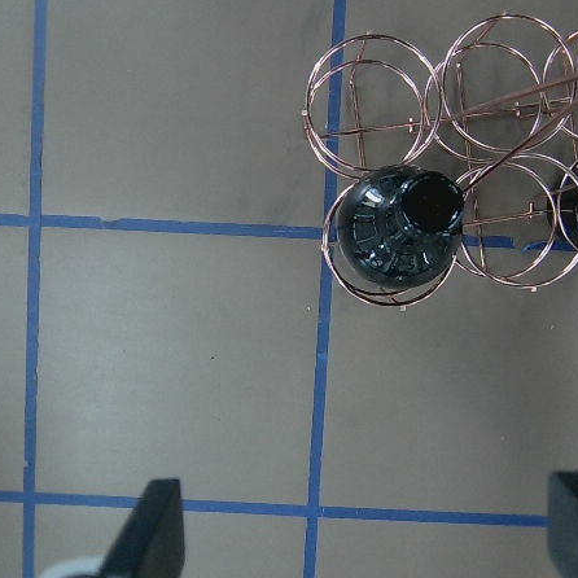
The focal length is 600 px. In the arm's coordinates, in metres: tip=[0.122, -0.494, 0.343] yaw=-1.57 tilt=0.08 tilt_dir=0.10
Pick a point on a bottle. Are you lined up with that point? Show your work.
Bottle: pixel (401, 214)
Where the gripper would land: (336, 329)
Gap right in the picture ≈ 0.023 m
Gap up in the picture ≈ 0.078 m
Picture right, in the arm's axes = (cos(yaw), sin(yaw)) = (cos(-1.57), sin(-1.57)) = (0.001, -1.000)
Picture up, in the arm's axes = (-sin(yaw), cos(yaw)) = (1.000, 0.001)
Move = gap right × picture right + gap up × picture up = 0.023 × (0.001, -1.000) + 0.078 × (1.000, 0.001) = (0.078, -0.023) m
New position = tip + move = (0.122, -0.494) + (0.078, -0.023) = (0.200, -0.517) m
Length of the move = √(0.078² + (-0.023)²) = 0.081 m
Lined up (within 0.02 m)? 0.081 ≥ 0.02, so no
